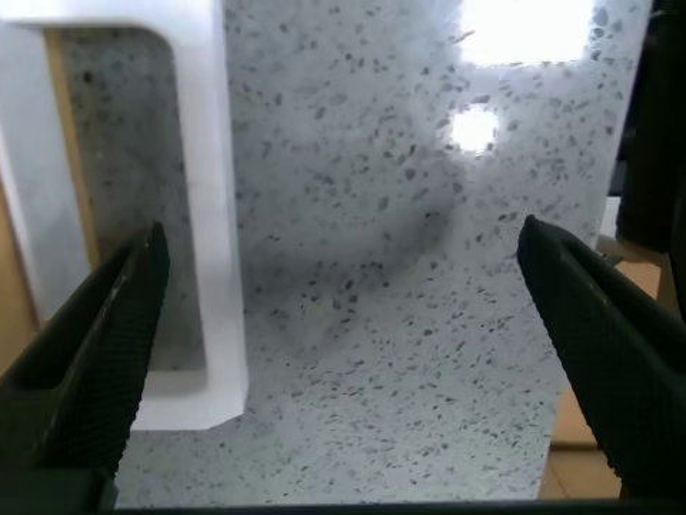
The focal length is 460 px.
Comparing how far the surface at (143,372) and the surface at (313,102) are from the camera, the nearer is the surface at (143,372).
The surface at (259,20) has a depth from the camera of 0.14 metres.
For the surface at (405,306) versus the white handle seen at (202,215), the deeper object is the surface at (405,306).
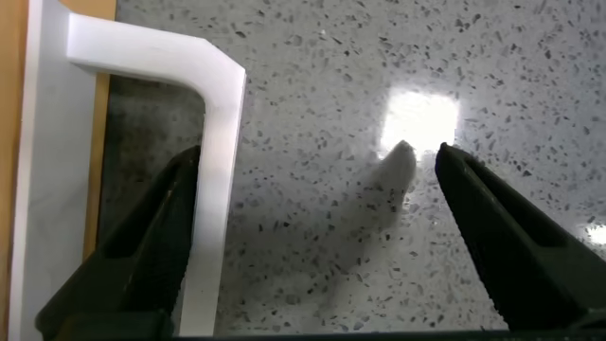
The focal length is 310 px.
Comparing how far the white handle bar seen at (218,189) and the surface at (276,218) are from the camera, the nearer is the white handle bar seen at (218,189).
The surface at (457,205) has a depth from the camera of 0.11 metres.
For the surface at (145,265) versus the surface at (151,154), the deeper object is the surface at (151,154).
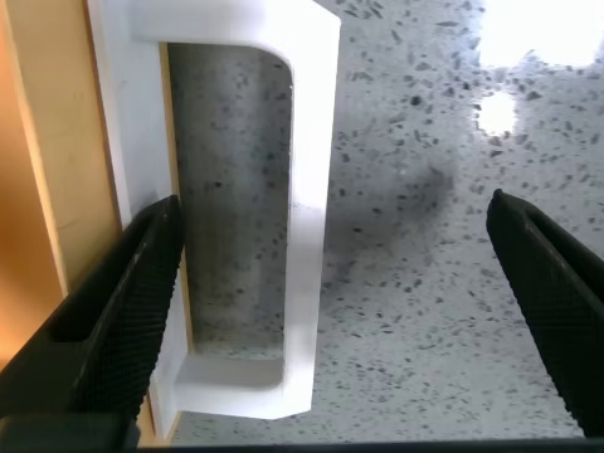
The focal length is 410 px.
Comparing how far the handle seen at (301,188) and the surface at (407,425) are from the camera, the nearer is the handle seen at (301,188).
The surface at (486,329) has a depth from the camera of 0.18 metres.
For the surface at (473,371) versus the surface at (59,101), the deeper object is the surface at (473,371).
